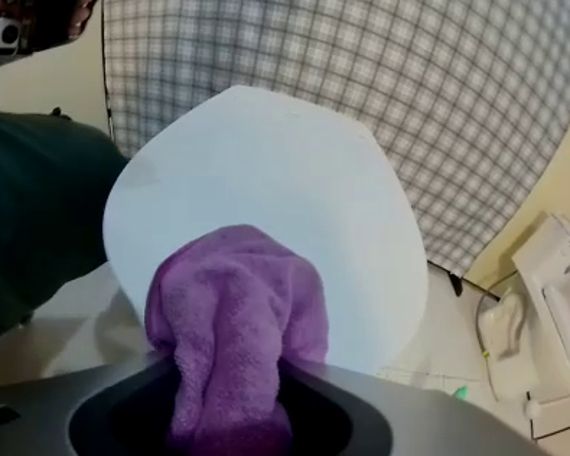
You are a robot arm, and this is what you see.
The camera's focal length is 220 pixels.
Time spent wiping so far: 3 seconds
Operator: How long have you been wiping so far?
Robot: 3 seconds
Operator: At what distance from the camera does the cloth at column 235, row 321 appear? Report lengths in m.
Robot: Approximately 0.082 meters
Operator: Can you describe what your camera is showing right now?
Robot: A purple cloth is at my gripper in front of a smooth white surface, with a checkered fabric behind it, a dark green sleeve or leg at the left and a pale tiled floor below.
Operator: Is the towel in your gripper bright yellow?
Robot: No, it's purple.
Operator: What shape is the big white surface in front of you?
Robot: It is broad and roughly rounded, with a blunt point at the top.
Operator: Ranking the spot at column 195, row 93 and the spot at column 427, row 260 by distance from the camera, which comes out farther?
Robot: The spot at column 427, row 260
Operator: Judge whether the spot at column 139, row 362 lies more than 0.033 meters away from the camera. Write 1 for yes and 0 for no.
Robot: 1
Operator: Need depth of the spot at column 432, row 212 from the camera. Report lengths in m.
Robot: Approximately 0.908 meters
